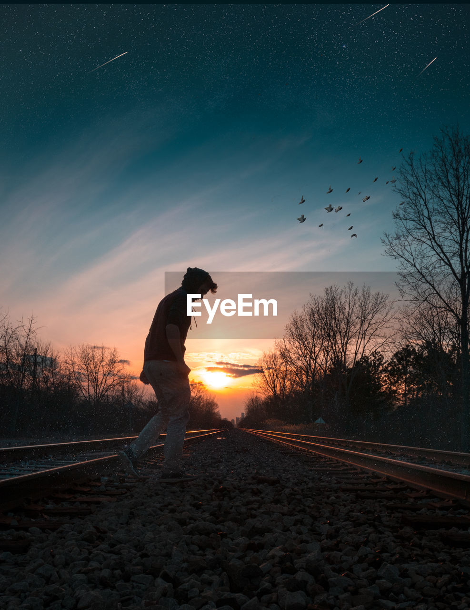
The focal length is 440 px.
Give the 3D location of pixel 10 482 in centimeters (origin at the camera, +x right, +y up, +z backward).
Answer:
(-164, -129, -321)

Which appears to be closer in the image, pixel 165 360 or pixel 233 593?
pixel 233 593

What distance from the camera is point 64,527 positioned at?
2.58m

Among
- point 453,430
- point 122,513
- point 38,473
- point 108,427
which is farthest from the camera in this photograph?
point 108,427

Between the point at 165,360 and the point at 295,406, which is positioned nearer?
the point at 165,360

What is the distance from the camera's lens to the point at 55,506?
3.22 metres

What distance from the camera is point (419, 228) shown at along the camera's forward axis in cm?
1505

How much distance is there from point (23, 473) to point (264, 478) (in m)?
2.57

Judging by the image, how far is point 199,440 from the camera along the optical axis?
50.8ft

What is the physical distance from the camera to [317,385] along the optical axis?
132 ft

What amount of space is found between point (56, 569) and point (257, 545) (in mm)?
955

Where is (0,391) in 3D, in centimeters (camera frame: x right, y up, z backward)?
(-1063, -389, -1989)

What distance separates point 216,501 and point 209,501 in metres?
0.16

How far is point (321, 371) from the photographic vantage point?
39688 mm

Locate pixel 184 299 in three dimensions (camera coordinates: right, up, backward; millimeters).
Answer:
(-515, 61, -4484)

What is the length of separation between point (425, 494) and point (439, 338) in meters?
22.0

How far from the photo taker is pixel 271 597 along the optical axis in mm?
1676

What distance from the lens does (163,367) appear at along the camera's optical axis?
4371 millimetres

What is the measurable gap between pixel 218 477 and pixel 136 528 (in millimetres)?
2363

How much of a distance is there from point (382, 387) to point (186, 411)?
117 feet

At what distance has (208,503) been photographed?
330 centimetres

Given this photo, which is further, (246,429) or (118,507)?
(246,429)

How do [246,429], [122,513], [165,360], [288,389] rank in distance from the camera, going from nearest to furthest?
[122,513], [165,360], [246,429], [288,389]
